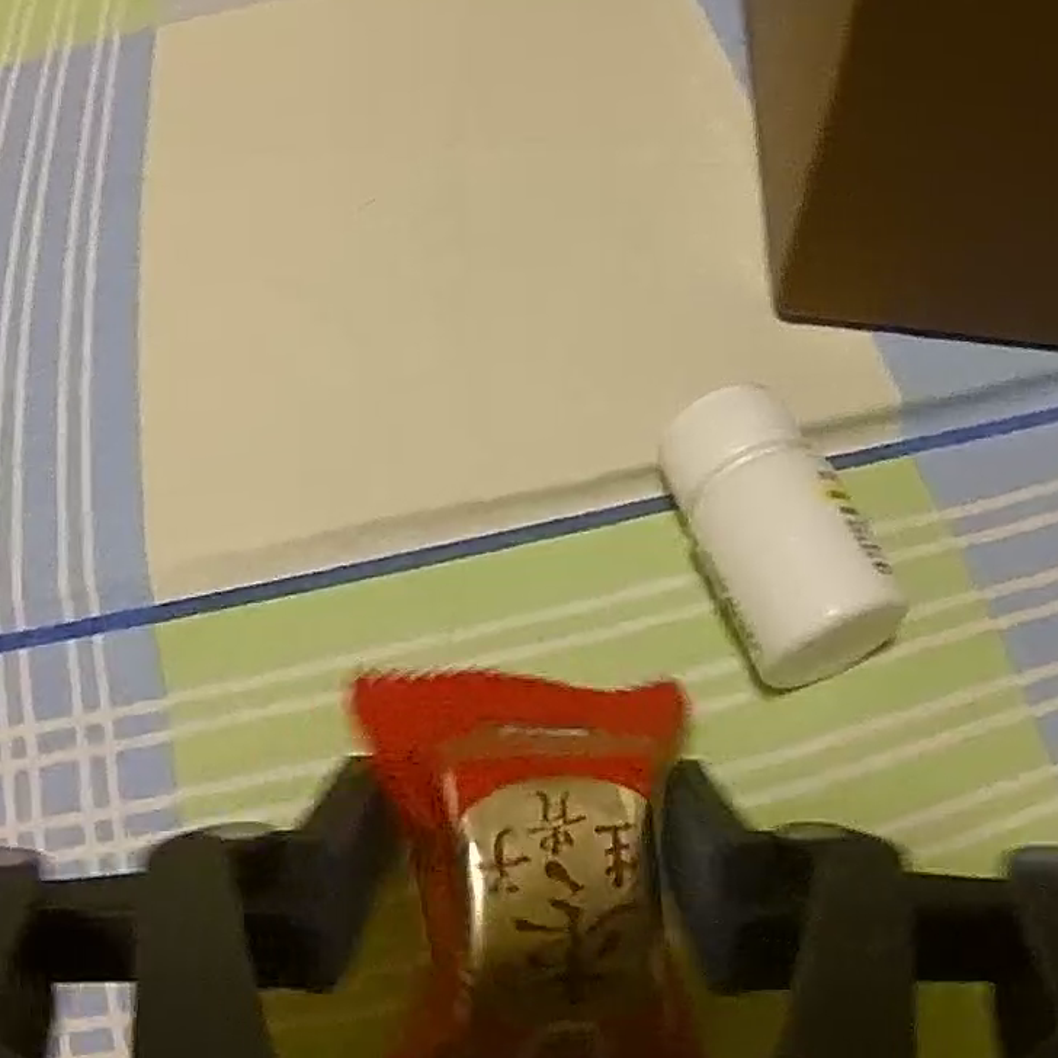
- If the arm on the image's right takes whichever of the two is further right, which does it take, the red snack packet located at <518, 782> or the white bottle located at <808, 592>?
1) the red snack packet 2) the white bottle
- 2) the white bottle
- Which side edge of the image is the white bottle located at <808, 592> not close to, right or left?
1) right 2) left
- 2) left
